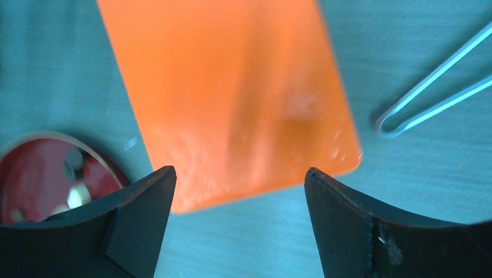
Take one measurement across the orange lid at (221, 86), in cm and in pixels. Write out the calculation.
Physical span ≈ 19.9 cm
Edge pixels: (134, 111), (332, 55)
Span in pixels = √((332 − 134)² + (111 − 55)²) = 206 px
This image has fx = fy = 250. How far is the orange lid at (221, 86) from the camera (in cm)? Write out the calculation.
Depth = focal length × physical span / span in pixels = 250 × 19.9 / 206 = 24.2 cm
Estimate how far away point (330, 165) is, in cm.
21.5
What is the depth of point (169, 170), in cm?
14.3
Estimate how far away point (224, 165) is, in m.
0.240
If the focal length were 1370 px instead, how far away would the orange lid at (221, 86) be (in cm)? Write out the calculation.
Depth = focal length × physical span / span in pixels = 1370 × 19.9 / 206 = 132.3 cm
